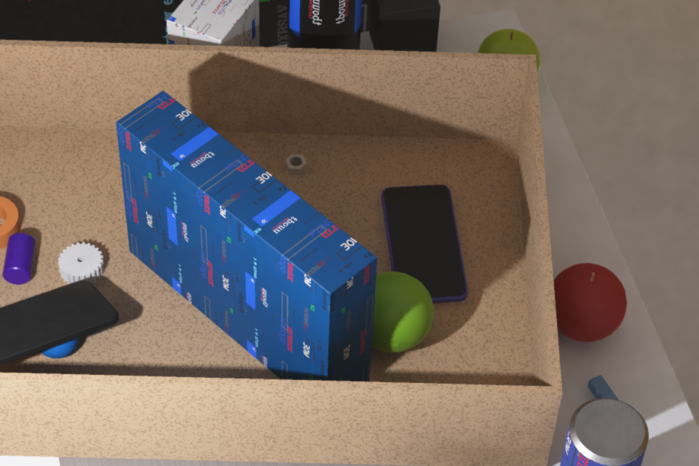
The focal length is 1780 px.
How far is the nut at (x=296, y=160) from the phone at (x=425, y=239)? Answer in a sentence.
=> As the crow flies, the nut at (x=296, y=160) to the phone at (x=425, y=239) is 0.16 metres.
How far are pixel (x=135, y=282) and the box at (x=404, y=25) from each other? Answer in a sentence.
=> The box at (x=404, y=25) lies at a distance from pixel (x=135, y=282) of about 0.41 metres.
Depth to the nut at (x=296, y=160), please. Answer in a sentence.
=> The range from the camera to the nut at (x=296, y=160) is 1.80 metres.
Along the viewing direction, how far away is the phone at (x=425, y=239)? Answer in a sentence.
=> In camera coordinates, the phone at (x=425, y=239) has a depth of 1.74 metres.
